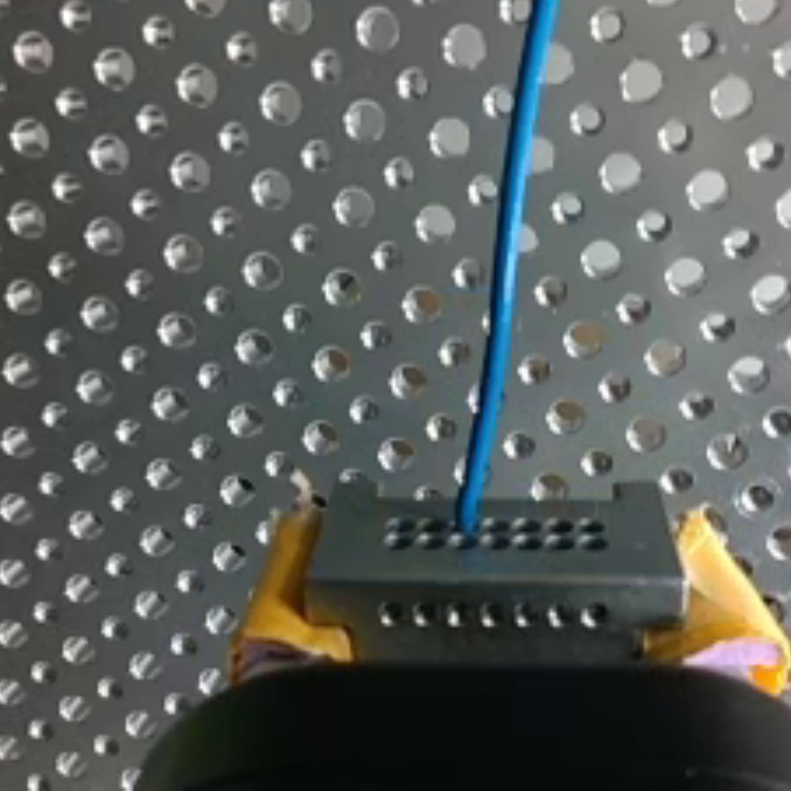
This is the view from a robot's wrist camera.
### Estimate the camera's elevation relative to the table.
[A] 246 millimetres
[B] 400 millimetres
[A]

